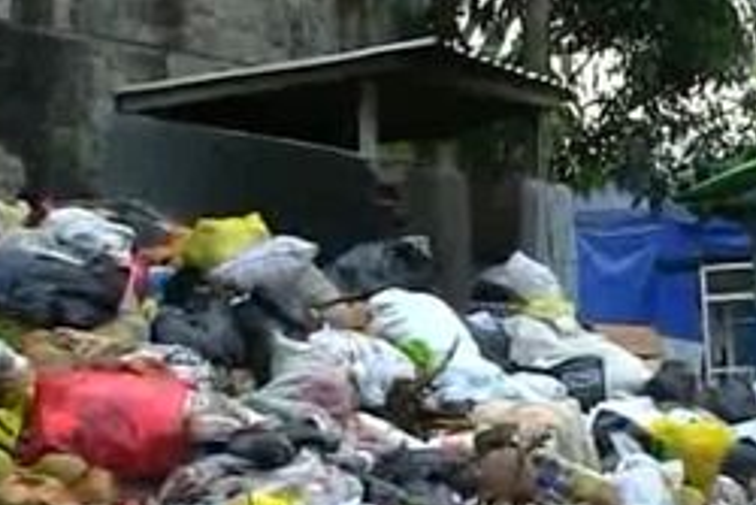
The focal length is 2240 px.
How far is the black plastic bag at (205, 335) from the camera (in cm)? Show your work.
Edge pixels: (150, 326), (249, 349)
Actual size ≈ 39.7 cm
Size in pixels = √((249 - 150)² + (349 - 326)²) = 102 px
Distance from the camera = focal length × actual size / size in pixels = 2240 × 39.7 / 102 = 871.8 cm
